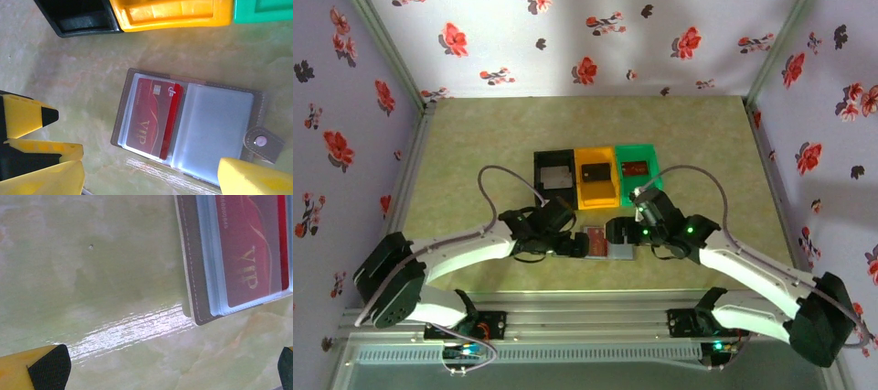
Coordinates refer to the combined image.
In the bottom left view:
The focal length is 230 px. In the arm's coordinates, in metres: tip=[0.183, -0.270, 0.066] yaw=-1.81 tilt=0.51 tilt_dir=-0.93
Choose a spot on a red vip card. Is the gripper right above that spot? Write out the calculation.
Red vip card: at (252, 238)
Going straight down, the gripper lands at: (146, 309)
Error right in the picture ≈ 0.068 m
Error up in the picture ≈ 0.045 m
Picture right, in the arm's axes = (cos(yaw), sin(yaw)) = (cos(-1.81), sin(-1.81)) = (-0.237, -0.972)
Picture up, in the arm's axes = (-sin(yaw), cos(yaw)) = (0.972, -0.237)
Move = error right * picture right + error up * picture up = 0.068 * (-0.237, -0.972) + 0.045 * (0.972, -0.237) = (0.028, -0.077) m
New position = tip + move = (0.183, -0.270) + (0.028, -0.077) = (0.211, -0.347) m
Distance to move = sqrt(0.028^2 + (-0.077)^2) = 0.082 m
Lined up (within 0.02 m)? 0.082 >= 0.02, so no
